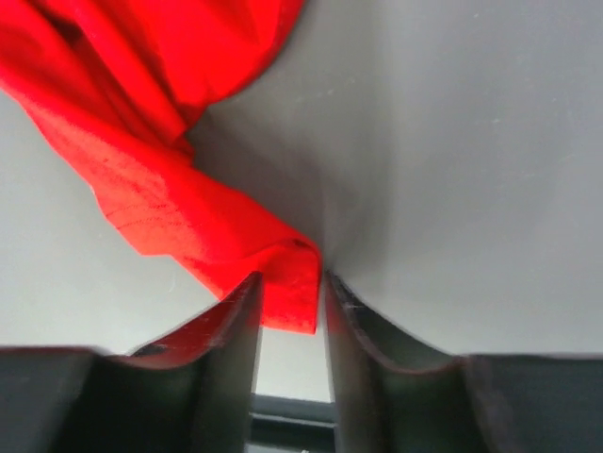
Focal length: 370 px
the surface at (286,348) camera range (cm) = 17
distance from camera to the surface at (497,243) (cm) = 13
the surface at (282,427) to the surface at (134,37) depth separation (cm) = 8
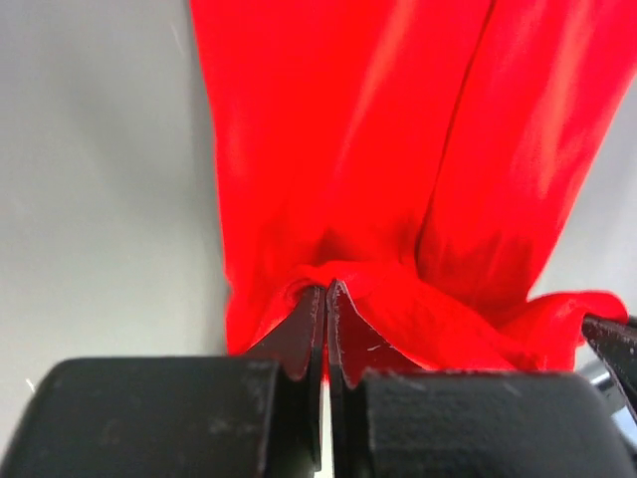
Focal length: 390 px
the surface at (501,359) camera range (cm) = 21
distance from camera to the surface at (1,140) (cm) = 13
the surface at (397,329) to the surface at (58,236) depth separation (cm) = 5
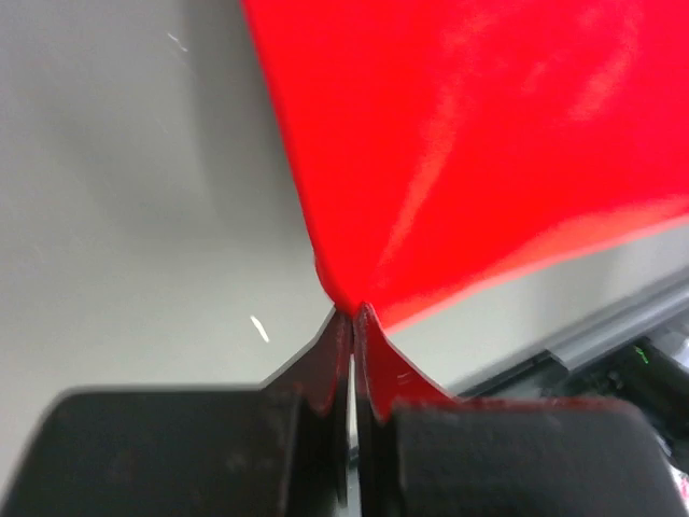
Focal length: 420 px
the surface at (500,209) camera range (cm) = 19
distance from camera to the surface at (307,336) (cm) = 22
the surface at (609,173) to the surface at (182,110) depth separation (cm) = 7
